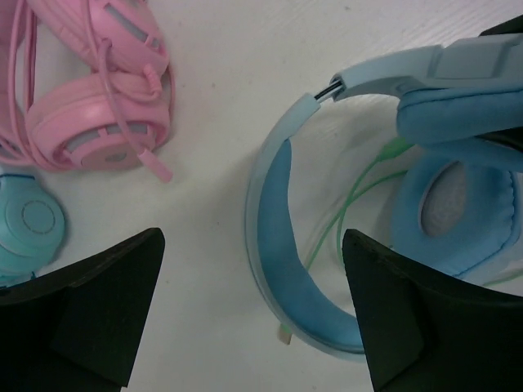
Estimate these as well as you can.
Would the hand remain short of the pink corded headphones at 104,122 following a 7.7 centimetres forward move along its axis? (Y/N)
Y
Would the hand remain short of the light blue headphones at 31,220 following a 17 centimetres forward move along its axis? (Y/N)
N
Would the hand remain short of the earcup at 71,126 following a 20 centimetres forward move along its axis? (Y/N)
N
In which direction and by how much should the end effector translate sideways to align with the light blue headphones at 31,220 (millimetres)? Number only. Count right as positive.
-207
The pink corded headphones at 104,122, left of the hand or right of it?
left
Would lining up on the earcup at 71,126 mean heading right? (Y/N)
N
